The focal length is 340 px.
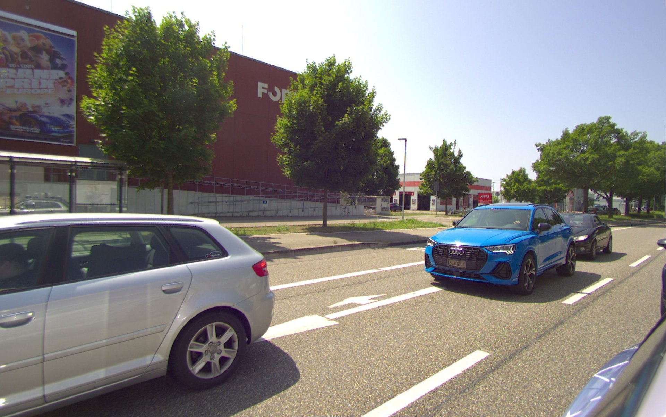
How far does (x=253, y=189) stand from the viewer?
2784 centimetres

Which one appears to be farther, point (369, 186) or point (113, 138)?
point (369, 186)

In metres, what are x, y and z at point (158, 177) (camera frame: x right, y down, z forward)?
(-6.16, -0.95, 12.49)

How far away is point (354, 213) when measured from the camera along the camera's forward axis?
3079 centimetres

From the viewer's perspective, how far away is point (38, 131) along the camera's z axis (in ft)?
62.7

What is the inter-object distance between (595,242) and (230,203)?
2091 cm

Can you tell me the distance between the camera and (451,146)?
3894cm

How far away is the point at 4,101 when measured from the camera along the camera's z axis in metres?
18.2

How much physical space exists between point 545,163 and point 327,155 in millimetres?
31936

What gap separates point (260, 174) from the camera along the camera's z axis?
92.3 ft

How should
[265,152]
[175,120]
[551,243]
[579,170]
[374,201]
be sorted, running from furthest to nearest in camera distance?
[579,170], [374,201], [265,152], [175,120], [551,243]

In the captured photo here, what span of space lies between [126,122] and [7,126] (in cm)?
1385

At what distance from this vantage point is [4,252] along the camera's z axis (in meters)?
2.31

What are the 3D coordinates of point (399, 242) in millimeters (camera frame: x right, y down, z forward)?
(2863, 1472, 13929)

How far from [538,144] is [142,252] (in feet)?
141

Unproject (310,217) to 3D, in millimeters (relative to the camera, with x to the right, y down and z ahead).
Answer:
(-1339, 922, 25196)

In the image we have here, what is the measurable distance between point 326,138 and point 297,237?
4592mm

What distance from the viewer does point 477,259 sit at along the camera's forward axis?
5.85 meters

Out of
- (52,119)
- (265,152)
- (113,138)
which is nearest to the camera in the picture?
(113,138)

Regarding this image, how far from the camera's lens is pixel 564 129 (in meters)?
36.9

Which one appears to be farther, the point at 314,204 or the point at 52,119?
the point at 314,204

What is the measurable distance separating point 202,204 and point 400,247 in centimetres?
1563

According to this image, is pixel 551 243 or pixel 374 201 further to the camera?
pixel 374 201
